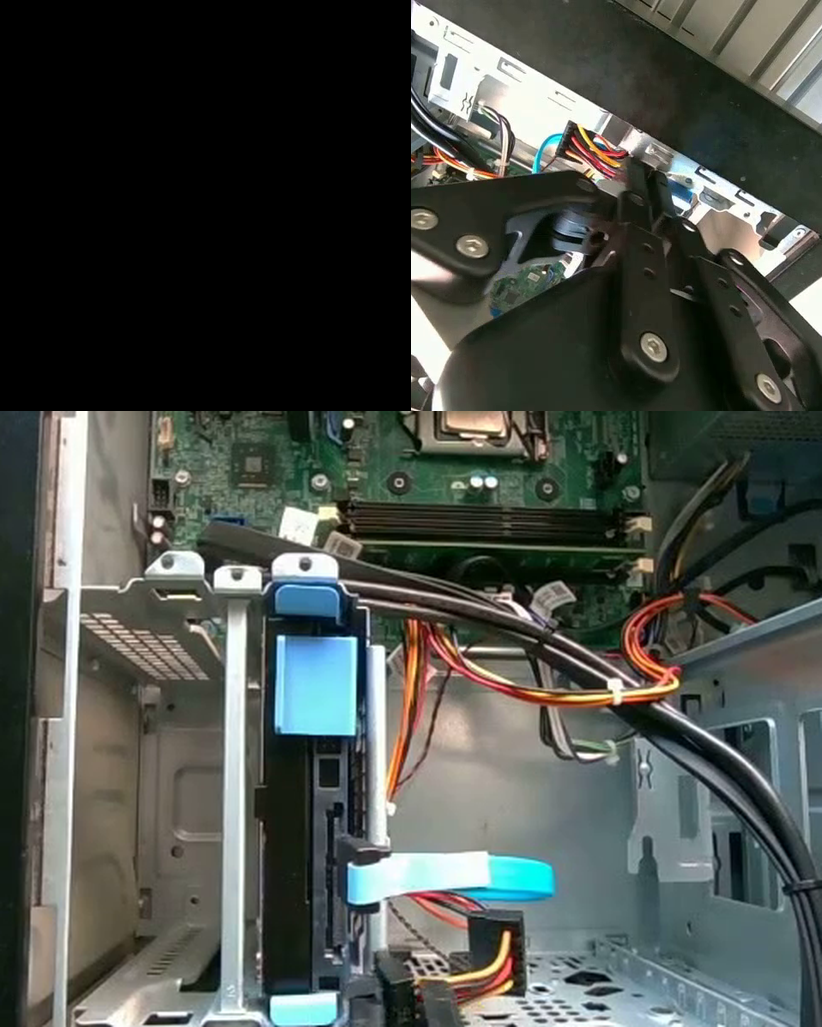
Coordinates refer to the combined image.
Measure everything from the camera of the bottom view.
> How far into the scene is the disk at (304, 838), counting from the camera? Roughly is fine.
The camera is 17 cm from the disk at (304, 838).
> Is it the red-and-yellow wired plug at (490, 946) or the surface at (230, 496) that's closer to the camera?
It's the red-and-yellow wired plug at (490, 946).
> Tell me: the surface at (578, 835) or the surface at (114, 425), which is nearer the camera?
It looks like the surface at (114, 425) is nearer.
> How far into the scene is the surface at (591, 993), counting from the camera? Roughly is fine.
Its depth is about 26 cm.
